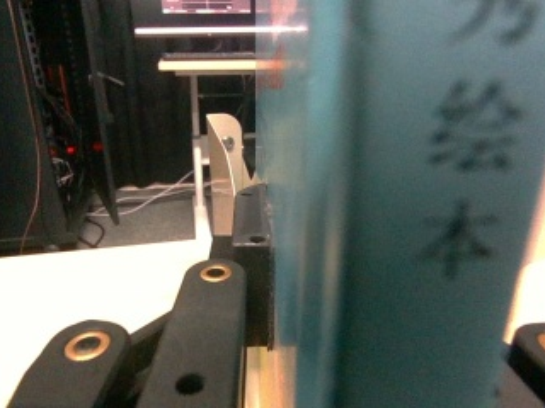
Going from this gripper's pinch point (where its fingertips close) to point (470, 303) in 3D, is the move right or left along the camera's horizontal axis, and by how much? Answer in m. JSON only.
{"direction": "right", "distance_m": 0.020}

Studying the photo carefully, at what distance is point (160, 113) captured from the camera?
191.0 cm

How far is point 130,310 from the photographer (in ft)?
1.06

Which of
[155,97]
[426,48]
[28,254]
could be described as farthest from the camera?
[155,97]

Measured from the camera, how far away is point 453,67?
3.7 cm

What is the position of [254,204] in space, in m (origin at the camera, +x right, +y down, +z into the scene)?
(-0.006, 0.000, 0.114)

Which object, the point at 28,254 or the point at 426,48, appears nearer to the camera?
the point at 426,48

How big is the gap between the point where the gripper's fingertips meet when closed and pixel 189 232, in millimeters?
1602

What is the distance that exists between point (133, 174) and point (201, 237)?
2.221ft

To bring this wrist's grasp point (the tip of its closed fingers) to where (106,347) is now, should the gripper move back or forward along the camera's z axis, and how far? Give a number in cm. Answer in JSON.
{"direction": "back", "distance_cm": 5.2}

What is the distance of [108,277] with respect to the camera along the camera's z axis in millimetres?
365

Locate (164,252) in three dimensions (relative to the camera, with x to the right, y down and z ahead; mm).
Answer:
(-122, 55, 410)

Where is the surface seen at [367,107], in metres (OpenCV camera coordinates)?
(0.009, -0.010, 0.038)

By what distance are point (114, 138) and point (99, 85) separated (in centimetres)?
66.8

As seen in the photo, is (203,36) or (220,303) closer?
(220,303)

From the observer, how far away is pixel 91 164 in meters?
1.71

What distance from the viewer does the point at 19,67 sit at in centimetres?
109.9

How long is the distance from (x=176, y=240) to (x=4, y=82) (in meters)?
0.84

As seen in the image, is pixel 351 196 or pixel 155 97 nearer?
pixel 351 196

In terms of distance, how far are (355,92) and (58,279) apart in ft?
1.31

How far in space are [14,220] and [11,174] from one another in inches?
6.73

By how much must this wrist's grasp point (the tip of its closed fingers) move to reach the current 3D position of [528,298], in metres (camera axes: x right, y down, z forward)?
(0.238, 0.082, 0.247)

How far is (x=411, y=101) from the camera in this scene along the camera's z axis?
0.123 feet

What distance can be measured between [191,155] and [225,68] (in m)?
0.78

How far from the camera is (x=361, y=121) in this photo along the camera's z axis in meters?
0.04

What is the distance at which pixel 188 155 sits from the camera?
2023mm

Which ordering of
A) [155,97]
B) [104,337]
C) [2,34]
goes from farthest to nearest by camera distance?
[155,97] > [2,34] > [104,337]
